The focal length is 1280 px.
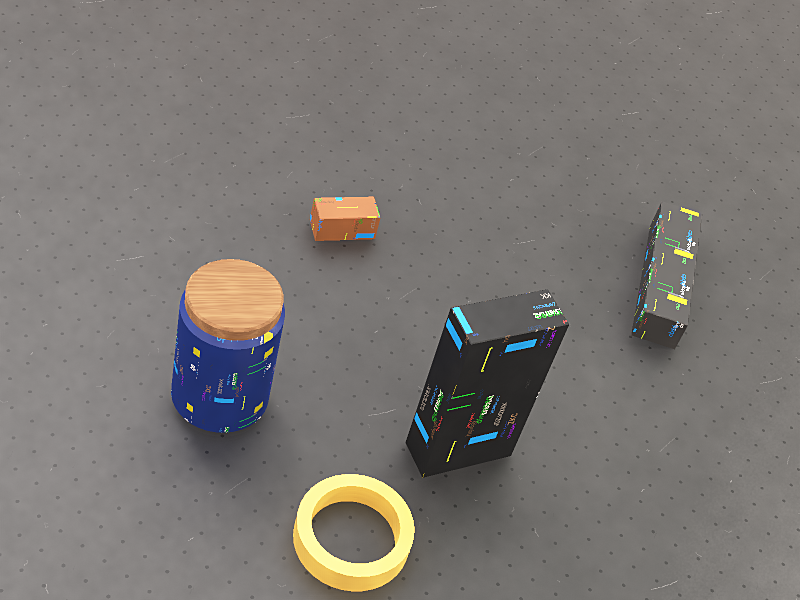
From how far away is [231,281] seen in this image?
3.520 feet

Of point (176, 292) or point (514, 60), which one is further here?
point (514, 60)

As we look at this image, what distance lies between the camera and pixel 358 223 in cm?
131.9

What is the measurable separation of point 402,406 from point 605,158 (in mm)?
474

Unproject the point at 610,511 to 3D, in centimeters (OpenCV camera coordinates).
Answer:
(19.2, 19.3, 116.7)

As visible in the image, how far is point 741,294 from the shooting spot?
1397 mm

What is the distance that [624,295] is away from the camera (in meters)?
1.361

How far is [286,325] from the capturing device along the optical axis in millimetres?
1241

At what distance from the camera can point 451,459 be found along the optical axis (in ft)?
3.760

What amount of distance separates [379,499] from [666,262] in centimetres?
43.9

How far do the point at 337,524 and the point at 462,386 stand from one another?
16.7cm

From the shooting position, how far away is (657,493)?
1.191 m

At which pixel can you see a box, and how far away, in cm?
(344,218), 130.9 cm

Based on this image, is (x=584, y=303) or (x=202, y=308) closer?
(x=202, y=308)

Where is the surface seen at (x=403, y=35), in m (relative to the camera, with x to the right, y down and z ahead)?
(0.004, -0.330, 1.596)

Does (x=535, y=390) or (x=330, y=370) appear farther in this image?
(x=330, y=370)

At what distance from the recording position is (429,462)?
1.134 m

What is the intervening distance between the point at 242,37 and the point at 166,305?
1.447ft
